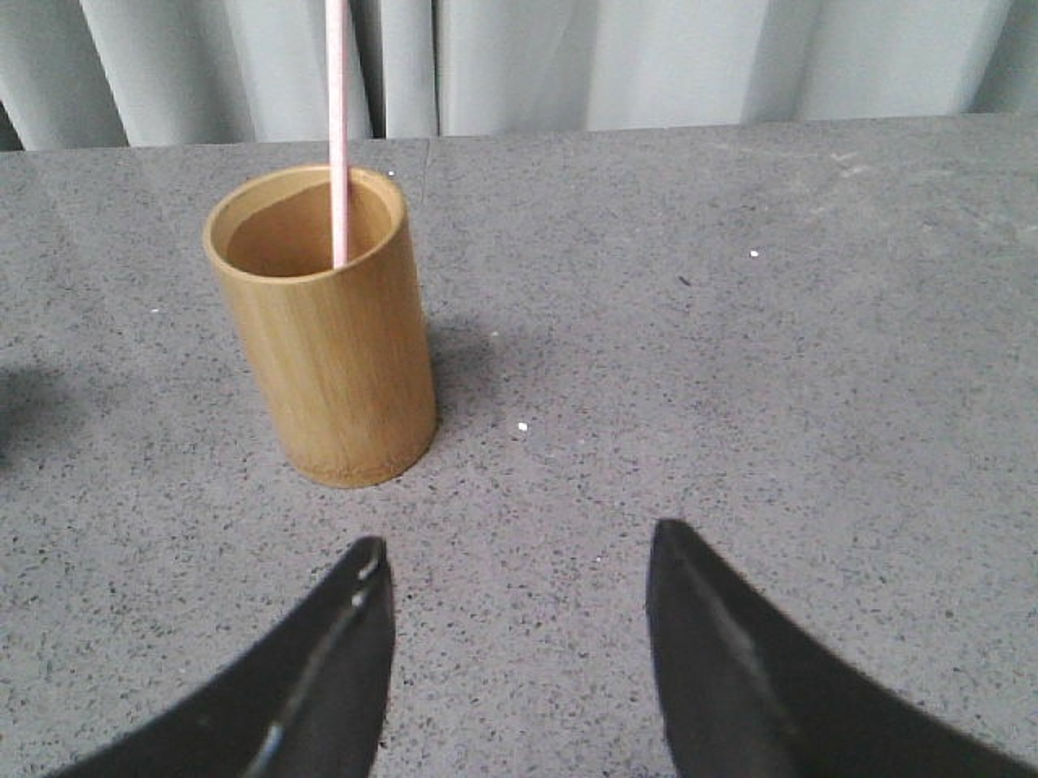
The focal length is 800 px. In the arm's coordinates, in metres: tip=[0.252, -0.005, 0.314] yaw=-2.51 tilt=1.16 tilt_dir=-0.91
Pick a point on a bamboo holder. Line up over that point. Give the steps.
Bamboo holder: pixel (333, 339)
Spot straight below the gripper: below the image
Error right in the image ≈ -0.081 m
Error up in the image ≈ 0.171 m
Image right, in the arm's axes = (cos(yaw), sin(yaw)) = (cos(-2.51), sin(-2.51)) = (-0.807, -0.590)
Image up, in the arm's axes = (-sin(yaw), cos(yaw)) = (0.590, -0.807)
Move = error right × image right + error up × image up = -0.081 × (-0.807, -0.590) + 0.171 × (0.590, -0.807) = (0.166, -0.090) m
Goal = tip + move = (0.252, -0.005) + (0.166, -0.090) = (0.418, -0.095) m
Length of the move = √(0.166² + (-0.090)²) = 0.189 m
Lined up before moving (within 0.02 m)? 0.189 ≥ 0.02, so no
